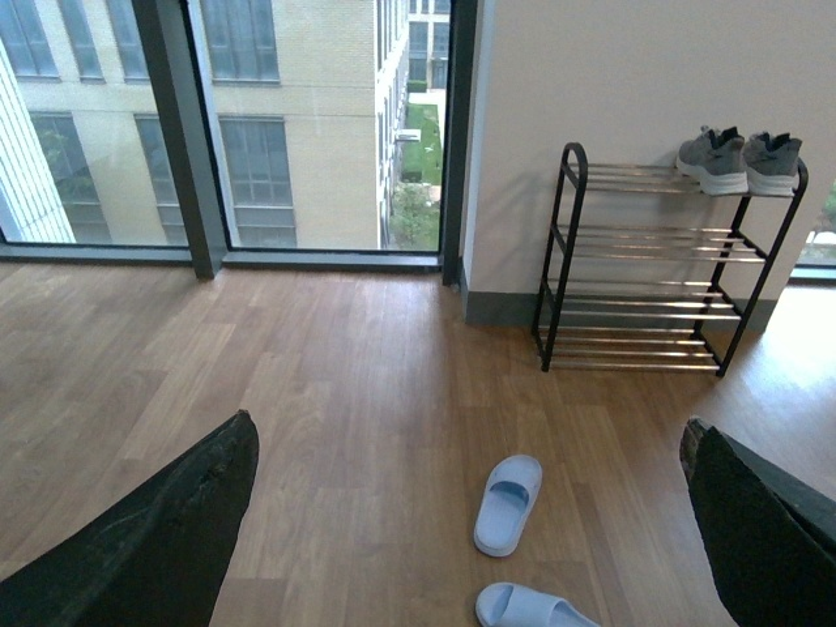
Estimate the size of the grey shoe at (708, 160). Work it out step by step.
Physical size ≈ 13.2 cm
Endpoints: (677, 160), (742, 160)
Apparent size = 742 - 677 = 65 px
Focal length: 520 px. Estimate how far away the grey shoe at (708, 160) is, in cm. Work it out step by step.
Distance from the camera = focal length × physical size / apparent size = 520 × 13.2 / 65 = 105.6 cm
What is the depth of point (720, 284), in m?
1.354
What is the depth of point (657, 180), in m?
1.167
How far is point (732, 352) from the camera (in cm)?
125.6
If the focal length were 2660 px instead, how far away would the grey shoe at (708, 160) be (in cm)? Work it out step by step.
Distance from the camera = focal length × physical size / apparent size = 2660 × 13.2 / 65 = 540.2 cm
